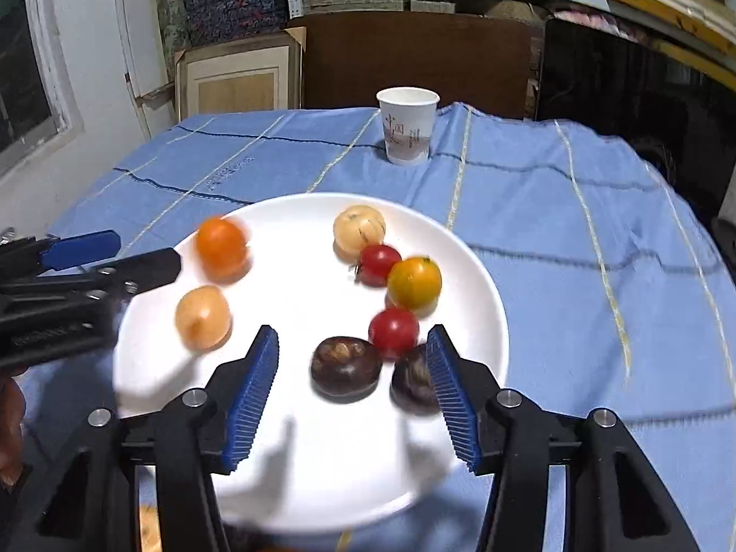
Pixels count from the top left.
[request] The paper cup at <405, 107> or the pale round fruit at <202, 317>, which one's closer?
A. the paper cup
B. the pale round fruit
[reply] B. the pale round fruit
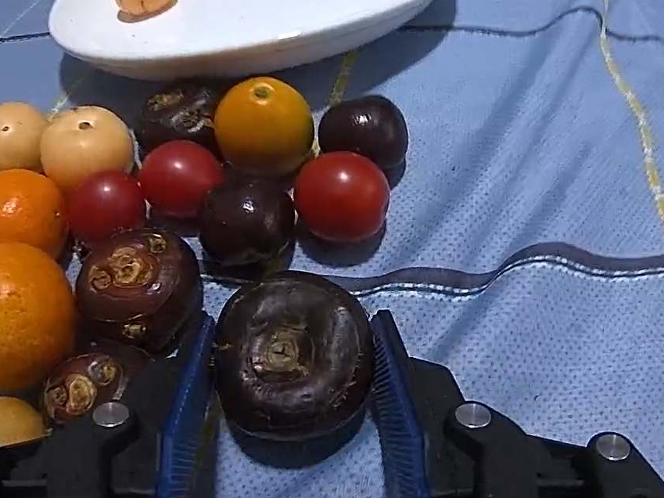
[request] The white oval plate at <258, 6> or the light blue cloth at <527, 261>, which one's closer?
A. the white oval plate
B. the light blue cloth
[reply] B. the light blue cloth
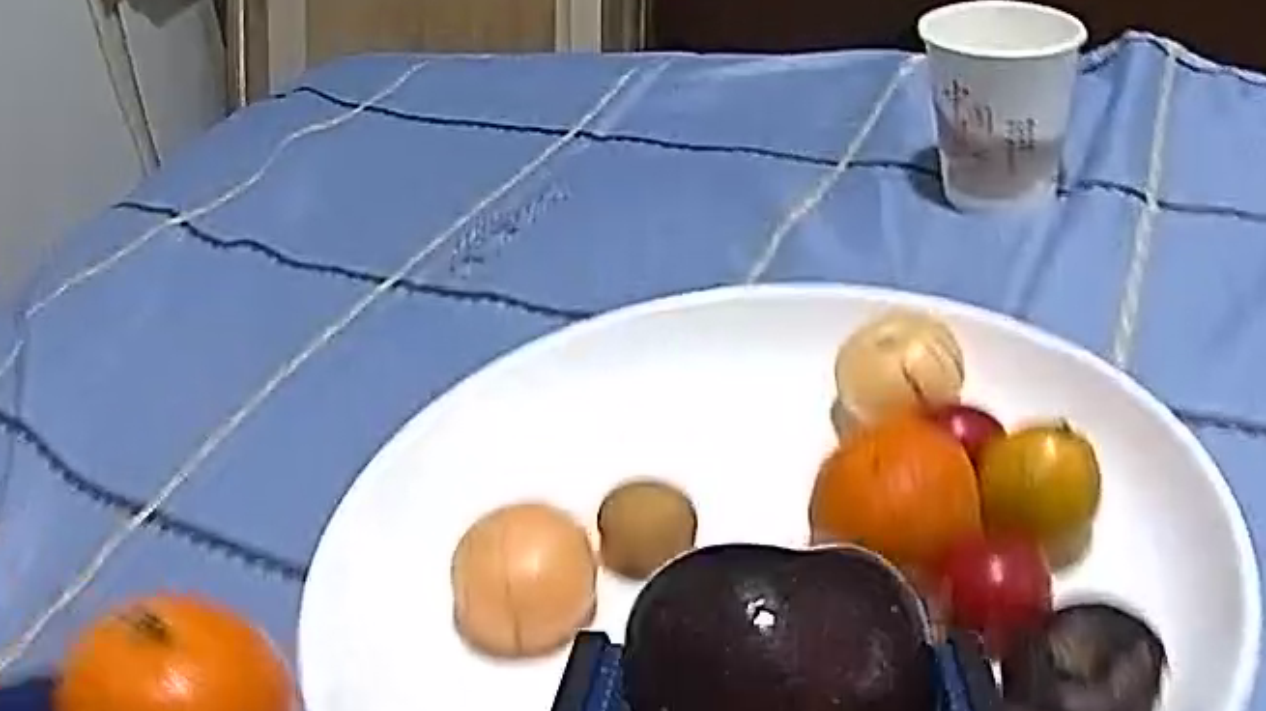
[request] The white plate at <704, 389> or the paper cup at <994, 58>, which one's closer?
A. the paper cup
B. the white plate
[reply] B. the white plate
